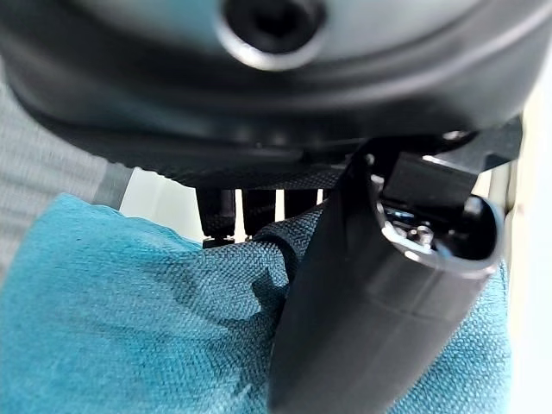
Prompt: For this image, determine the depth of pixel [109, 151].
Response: 65 mm

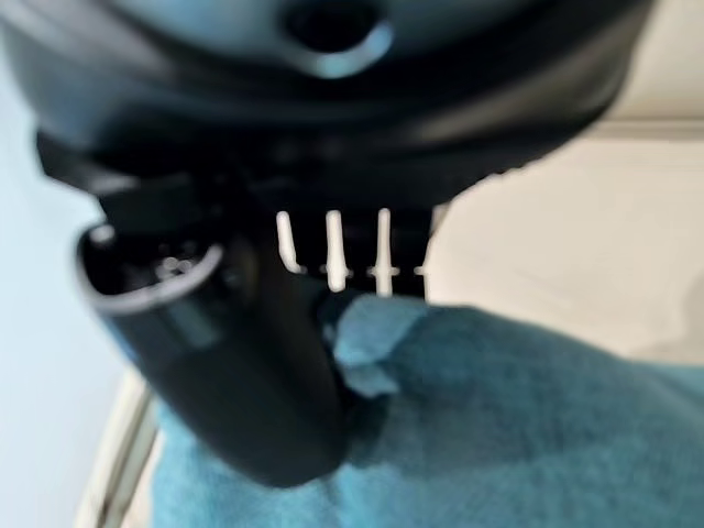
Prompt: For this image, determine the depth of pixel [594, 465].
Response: 87 mm

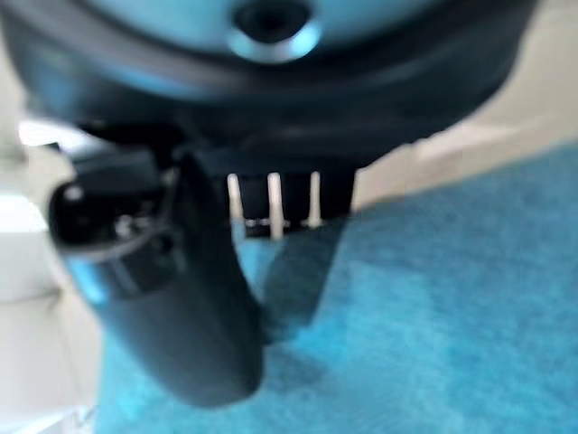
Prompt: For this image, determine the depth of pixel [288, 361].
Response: 100 mm

